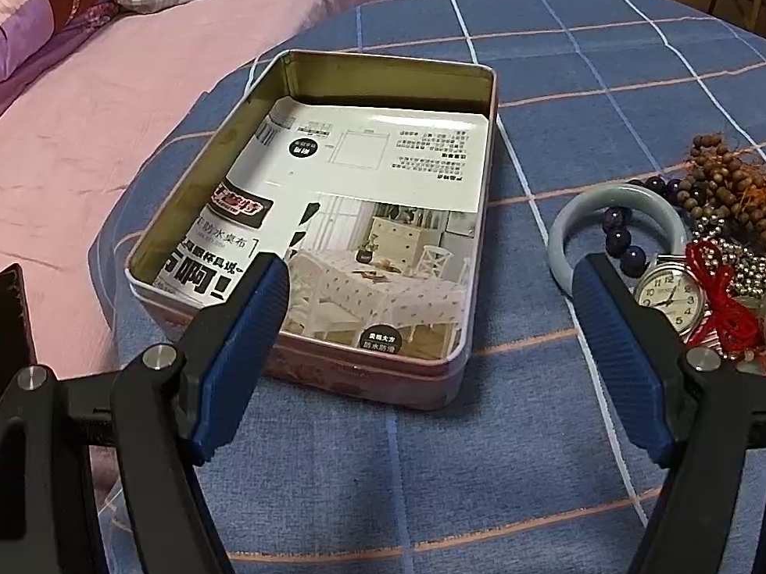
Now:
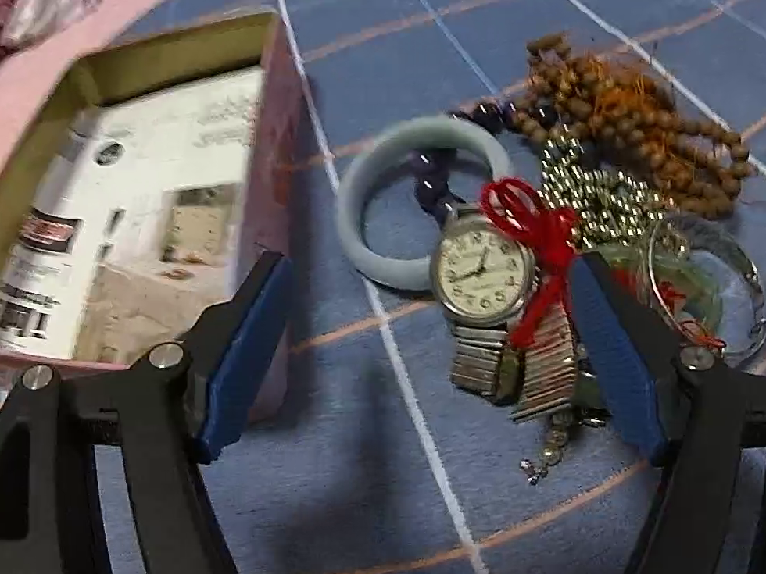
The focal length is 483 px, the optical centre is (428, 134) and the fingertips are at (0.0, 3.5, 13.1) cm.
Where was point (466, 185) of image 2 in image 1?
[639, 238]
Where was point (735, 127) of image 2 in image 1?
out of view
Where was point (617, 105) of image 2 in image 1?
[753, 198]
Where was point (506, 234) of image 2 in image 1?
[693, 279]
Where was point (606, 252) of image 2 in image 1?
[740, 301]
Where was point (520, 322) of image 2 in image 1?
[690, 340]
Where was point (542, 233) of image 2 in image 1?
[714, 281]
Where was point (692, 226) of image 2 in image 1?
out of view
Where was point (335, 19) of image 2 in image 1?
[519, 74]
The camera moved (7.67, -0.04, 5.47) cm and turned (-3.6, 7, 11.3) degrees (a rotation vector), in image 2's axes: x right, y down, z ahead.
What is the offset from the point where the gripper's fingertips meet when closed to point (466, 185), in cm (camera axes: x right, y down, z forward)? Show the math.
Match in image 1: (639, 238)
Lens distortion: too large to triangulate
Estimated depth ≈ 20.8 cm
Right of the camera = (x - centre x) · depth / focal length = (466 - 428) · 20.8 / 483 = 1.6 cm
Down from the camera = (y - centre y) · depth / focal length = (185 - 134) · 20.8 / 483 = 2.2 cm
From the fingertips = (right, down, depth) - fingertips = (1.6, 2.2, 20.8) - (0.0, 3.5, 13.1) = (1.6, -1.3, 7.7) cm
Would the fingertips close on that exact spot? no
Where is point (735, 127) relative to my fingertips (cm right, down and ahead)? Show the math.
Match in image 1: out of view, so can't triangulate
Estimated depth ≈ 20.8 cm
Right of the camera ≈ 15.5 cm
Down from the camera ≈ -0.4 cm
From the fingertips = (right, down, depth) - fingertips = (15.5, -0.4, 20.8) - (0.0, 3.5, 13.1) = (15.5, -3.9, 7.7) cm
Would the fingertips close on that exact spot? no
